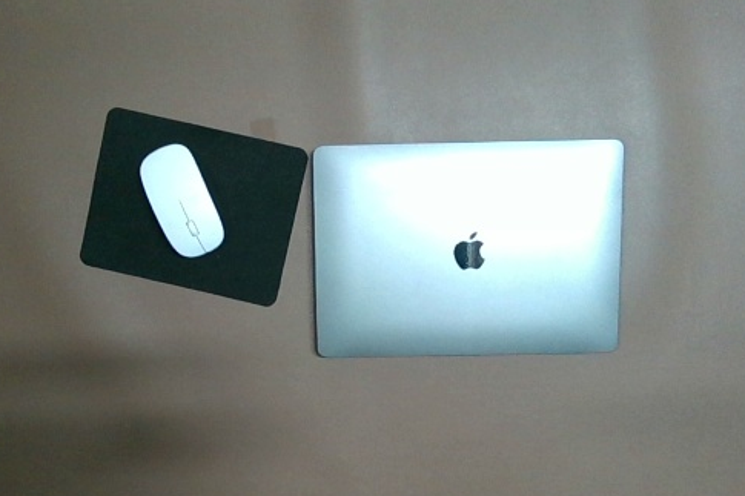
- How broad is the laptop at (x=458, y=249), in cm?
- 20.9cm or so.
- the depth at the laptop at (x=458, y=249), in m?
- About 0.591m from the camera.
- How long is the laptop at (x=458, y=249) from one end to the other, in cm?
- Around 30.1cm long.
